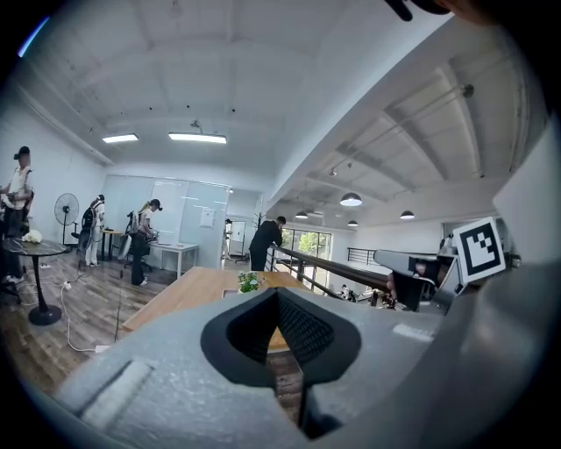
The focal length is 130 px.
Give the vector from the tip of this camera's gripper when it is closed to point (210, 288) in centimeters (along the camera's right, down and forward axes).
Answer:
(-48.4, 40.2, 70.4)

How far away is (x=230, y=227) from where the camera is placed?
19.600ft

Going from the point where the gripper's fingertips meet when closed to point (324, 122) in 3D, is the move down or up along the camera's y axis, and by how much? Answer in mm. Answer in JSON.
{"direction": "up", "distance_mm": 1150}

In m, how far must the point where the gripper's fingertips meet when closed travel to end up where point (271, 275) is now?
1.293

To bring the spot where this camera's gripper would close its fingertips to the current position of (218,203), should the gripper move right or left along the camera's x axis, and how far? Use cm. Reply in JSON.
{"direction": "left", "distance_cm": 161.1}

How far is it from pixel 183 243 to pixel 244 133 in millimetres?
3227

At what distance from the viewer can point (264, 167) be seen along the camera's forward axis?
3.775 metres

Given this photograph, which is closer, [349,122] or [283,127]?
[349,122]

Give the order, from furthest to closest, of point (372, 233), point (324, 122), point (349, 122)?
point (372, 233)
point (324, 122)
point (349, 122)

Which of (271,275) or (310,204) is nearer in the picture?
(271,275)

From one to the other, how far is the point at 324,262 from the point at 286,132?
3.146 metres

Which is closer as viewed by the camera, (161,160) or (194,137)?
(194,137)

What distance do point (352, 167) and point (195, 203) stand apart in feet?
15.874

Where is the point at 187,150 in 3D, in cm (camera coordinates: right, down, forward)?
(-268.1, -212.6, 313.5)

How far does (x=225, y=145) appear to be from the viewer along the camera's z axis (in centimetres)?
327.3

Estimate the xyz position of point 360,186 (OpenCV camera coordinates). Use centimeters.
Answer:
(333.9, -150.0, 481.9)

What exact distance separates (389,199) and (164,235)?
8.716 meters

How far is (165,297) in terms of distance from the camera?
1.787 feet

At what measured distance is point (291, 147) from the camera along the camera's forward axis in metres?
2.424

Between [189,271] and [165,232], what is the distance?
181.6 centimetres

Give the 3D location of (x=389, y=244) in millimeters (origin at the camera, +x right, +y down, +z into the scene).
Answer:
(5495, 1057, 5428)

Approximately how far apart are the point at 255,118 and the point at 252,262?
10.388 feet

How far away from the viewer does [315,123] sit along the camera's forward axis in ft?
4.801

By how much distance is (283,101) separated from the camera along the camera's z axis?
2145 mm

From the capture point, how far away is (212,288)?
0.803 metres

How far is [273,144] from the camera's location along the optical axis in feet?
10.911

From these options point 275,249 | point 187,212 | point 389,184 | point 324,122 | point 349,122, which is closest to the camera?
point 349,122
